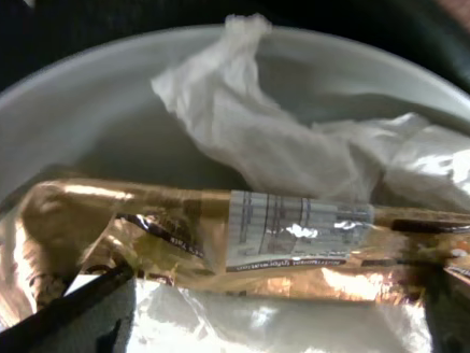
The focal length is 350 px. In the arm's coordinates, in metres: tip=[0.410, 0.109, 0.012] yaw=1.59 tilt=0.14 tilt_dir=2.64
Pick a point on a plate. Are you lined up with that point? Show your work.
Plate: pixel (81, 117)
Spot straight below the gripper: (276, 286)
Gap right in the image ≈ -0.048 m
Gap up in the image ≈ 0.045 m
Image right, in the arm's axes = (cos(yaw), sin(yaw)) = (cos(1.59), sin(1.59)) = (-0.019, 1.000)
Image up, in the arm's axes = (-sin(yaw), cos(yaw)) = (-1.000, -0.019)
Move = gap right × image right + gap up × image up = -0.048 × (-0.019, 1.000) + 0.045 × (-1.000, -0.019) = (-0.044, -0.049) m
Target = tip + move = (0.410, 0.109) + (-0.044, -0.049) = (0.366, 0.060) m
Distance to move = √((-0.044)² + (-0.049)²) = 0.066 m
Lined up (within 0.02 m)? 0.066 ≥ 0.02, so no
